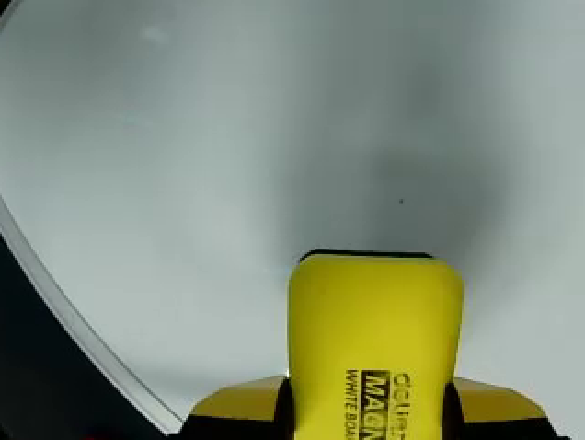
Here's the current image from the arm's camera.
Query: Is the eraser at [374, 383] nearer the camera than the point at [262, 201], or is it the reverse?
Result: eraser at [374, 383]
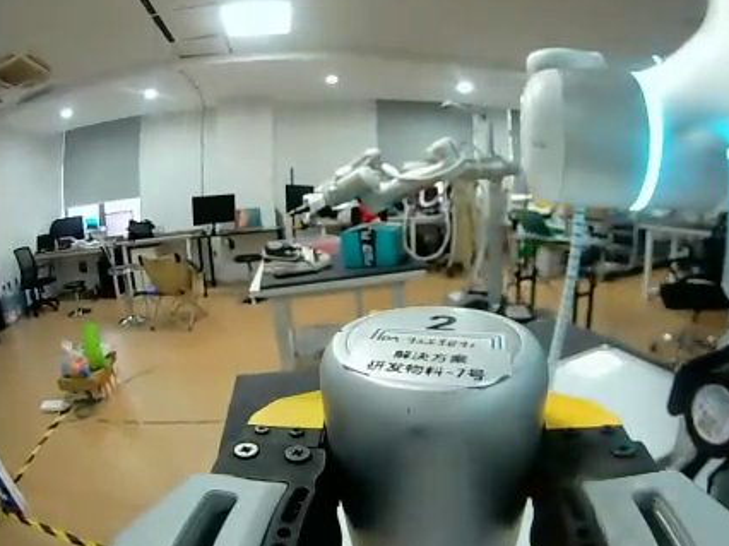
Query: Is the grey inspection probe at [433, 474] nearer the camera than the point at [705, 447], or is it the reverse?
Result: grey inspection probe at [433, 474]
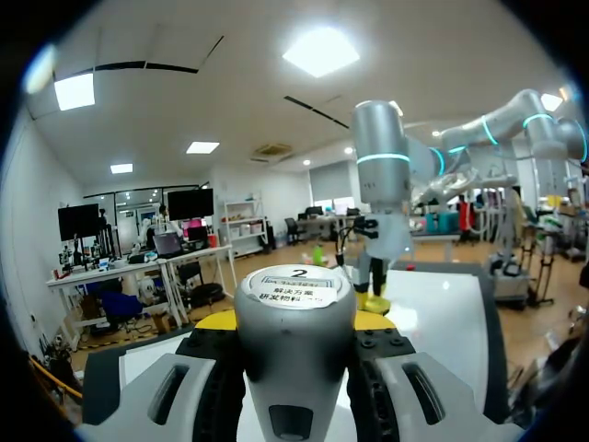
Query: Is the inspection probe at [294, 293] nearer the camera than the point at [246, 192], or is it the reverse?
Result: inspection probe at [294, 293]
